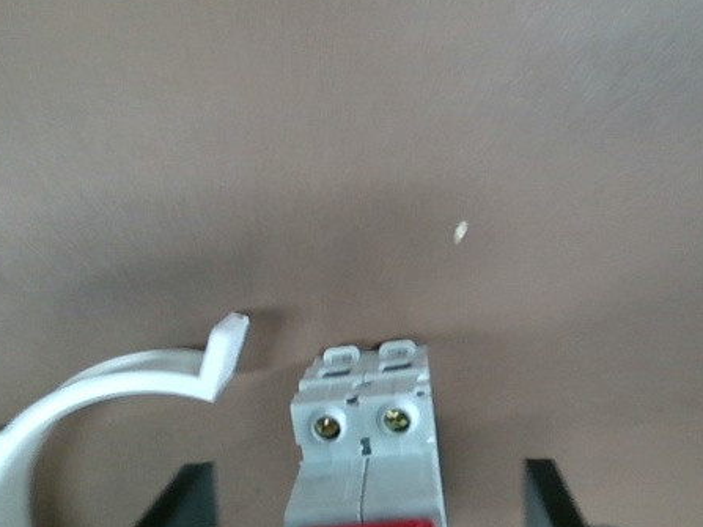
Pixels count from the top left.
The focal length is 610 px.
breaker visible? -> yes
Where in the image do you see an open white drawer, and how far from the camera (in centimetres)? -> not in view
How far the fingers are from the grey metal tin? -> grey metal tin not found
